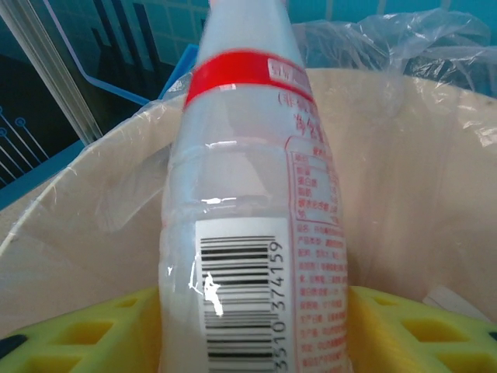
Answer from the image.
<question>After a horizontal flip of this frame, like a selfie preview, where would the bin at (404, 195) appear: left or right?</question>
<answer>left</answer>
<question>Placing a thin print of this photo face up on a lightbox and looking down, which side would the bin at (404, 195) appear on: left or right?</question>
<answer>right</answer>
